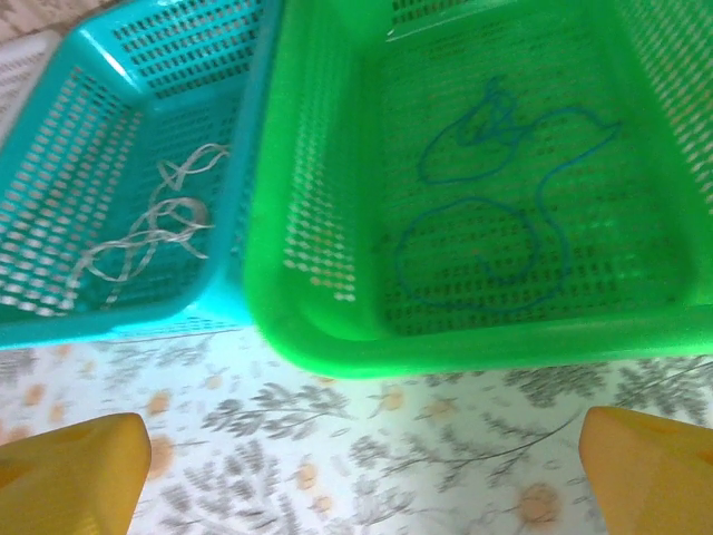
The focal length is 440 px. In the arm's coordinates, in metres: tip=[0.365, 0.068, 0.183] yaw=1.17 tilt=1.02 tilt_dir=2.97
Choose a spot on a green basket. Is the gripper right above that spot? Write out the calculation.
Green basket: at (484, 195)
Going straight down, the gripper lands at: (473, 488)
Offset right in the image: about 0.035 m
Offset up in the image: about 0.180 m
Image right, in the arm's axes = (cos(yaw), sin(yaw)) = (cos(1.17), sin(1.17)) = (0.390, 0.921)
Image up, in the arm's axes = (-sin(yaw), cos(yaw)) = (-0.921, 0.390)
Move = offset right * image right + offset up * image up = 0.035 * (0.390, 0.921) + 0.180 * (-0.921, 0.390) = (-0.152, 0.102) m
Target = tip + move = (0.365, 0.068) + (-0.152, 0.102) = (0.213, 0.170) m
Length of the move = sqrt((-0.152)^2 + 0.102^2) = 0.183 m
Lined up (within 0.02 m)? 0.183 >= 0.02, so no
